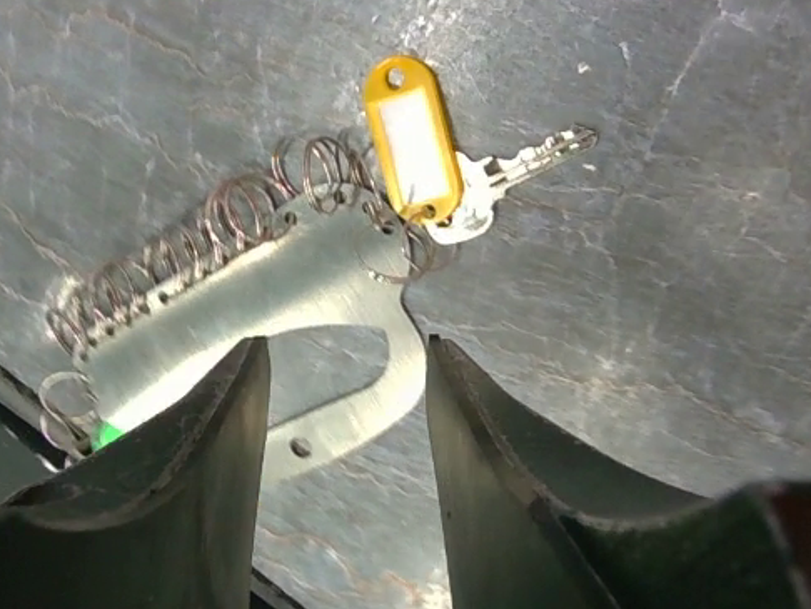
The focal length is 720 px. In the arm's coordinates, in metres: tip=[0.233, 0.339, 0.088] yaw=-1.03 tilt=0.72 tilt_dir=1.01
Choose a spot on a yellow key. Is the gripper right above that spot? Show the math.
Yellow key: pixel (411, 156)
Where the gripper would land: (439, 268)
Error right in the picture ≈ -0.008 m
Error up in the picture ≈ 0.033 m
Picture right, in the arm's axes = (cos(yaw), sin(yaw)) = (cos(-1.03), sin(-1.03)) = (0.515, -0.857)
Picture up, in the arm's axes = (-sin(yaw), cos(yaw)) = (0.857, 0.515)
Move = error right × picture right + error up × picture up = -0.008 × (0.515, -0.857) + 0.033 × (0.857, 0.515) = (0.024, 0.024) m
Target = tip + move = (0.233, 0.339) + (0.024, 0.024) = (0.257, 0.363) m
Length of the move = √(0.024² + 0.024²) = 0.034 m
Lined up (within 0.02 m)? 0.034 ≥ 0.02, so no
